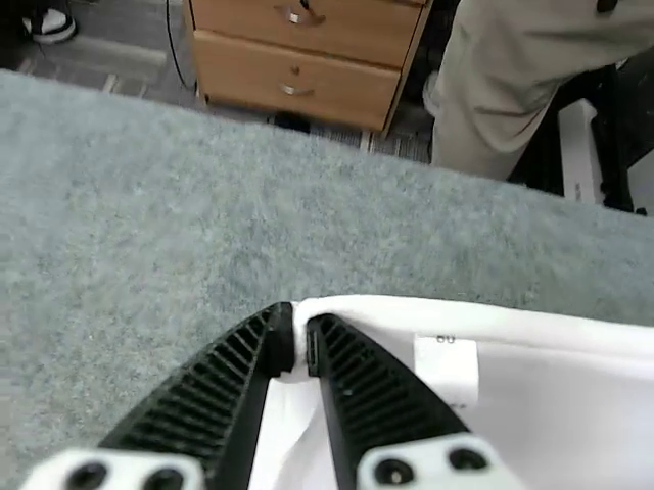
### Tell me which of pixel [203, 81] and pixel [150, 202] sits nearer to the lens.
pixel [150, 202]

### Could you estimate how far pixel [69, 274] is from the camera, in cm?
30.5 cm

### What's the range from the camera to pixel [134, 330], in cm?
29.0 cm

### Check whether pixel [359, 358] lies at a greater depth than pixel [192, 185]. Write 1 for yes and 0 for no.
0

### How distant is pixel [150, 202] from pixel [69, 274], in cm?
7.0 cm

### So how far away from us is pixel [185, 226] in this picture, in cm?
32.1 cm

